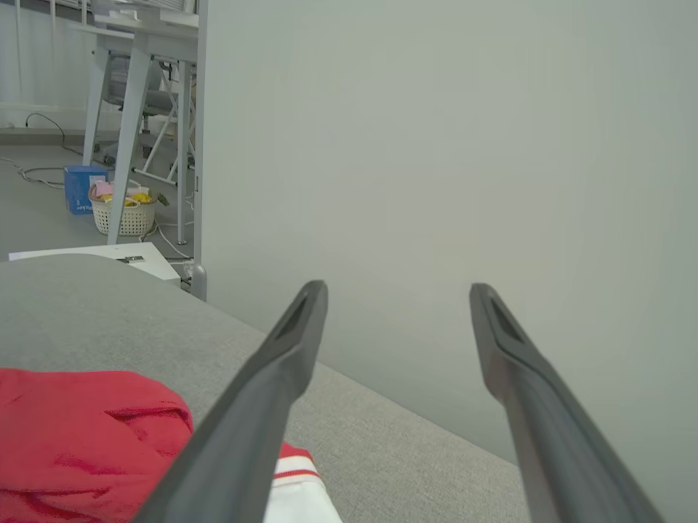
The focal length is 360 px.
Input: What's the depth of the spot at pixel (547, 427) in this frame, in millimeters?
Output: 62 millimeters.
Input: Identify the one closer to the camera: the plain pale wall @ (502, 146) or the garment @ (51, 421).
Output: The garment.
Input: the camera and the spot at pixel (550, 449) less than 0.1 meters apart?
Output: Yes.
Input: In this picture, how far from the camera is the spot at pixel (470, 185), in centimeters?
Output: 48.4 centimeters.
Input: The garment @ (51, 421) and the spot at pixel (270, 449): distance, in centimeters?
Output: 28.8 centimeters.
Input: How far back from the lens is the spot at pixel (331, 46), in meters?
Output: 0.567 meters.
